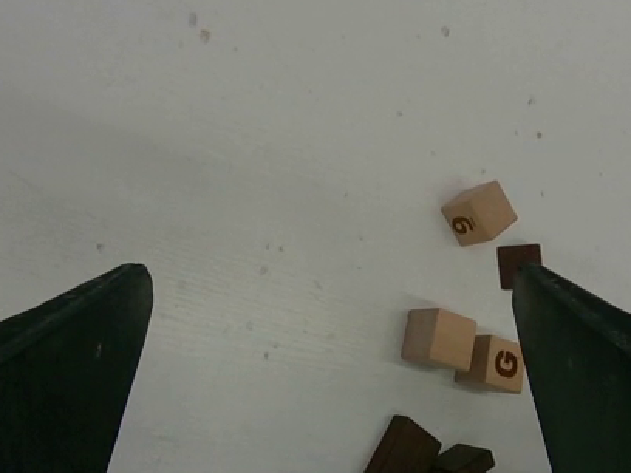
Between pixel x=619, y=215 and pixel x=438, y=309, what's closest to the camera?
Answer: pixel x=438, y=309
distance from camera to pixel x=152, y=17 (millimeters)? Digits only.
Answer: 332
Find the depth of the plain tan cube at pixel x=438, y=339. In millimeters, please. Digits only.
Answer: 343
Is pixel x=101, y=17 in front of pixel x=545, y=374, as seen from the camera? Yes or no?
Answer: No
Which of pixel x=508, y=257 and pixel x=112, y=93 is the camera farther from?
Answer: pixel x=508, y=257
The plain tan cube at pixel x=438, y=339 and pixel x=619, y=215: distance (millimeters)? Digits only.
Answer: 237
